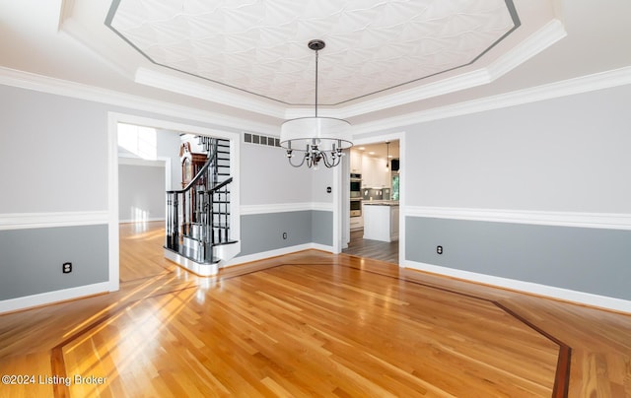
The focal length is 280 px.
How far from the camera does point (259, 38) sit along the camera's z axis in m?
2.66

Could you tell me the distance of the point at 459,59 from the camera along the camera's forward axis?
310 centimetres

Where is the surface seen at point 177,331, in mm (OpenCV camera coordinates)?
(-1254, 1209, 2568)

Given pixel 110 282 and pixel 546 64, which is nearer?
pixel 546 64

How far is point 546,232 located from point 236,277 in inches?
164

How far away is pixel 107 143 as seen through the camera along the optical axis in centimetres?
356

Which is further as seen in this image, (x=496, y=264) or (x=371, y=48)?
(x=496, y=264)

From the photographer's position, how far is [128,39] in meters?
2.63

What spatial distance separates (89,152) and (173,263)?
2.33m

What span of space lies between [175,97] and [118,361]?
3.09 metres

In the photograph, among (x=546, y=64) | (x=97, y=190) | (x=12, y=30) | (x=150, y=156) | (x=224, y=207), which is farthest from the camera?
(x=150, y=156)

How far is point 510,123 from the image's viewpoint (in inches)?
147

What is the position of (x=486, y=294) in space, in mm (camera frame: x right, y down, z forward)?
(2154, 1198, 3549)

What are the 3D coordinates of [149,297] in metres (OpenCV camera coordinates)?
(-2.01, 1.19, 3.41)

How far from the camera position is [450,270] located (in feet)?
13.9

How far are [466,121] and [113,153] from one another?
190 inches

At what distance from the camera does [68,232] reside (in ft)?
10.9

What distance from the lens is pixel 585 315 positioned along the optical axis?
2947 mm

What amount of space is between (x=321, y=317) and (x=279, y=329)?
0.47 m

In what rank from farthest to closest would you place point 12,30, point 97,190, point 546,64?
point 97,190
point 546,64
point 12,30

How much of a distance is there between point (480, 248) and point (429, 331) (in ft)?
6.37

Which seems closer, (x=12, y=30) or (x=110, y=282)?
(x=12, y=30)

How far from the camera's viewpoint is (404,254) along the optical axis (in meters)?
4.71
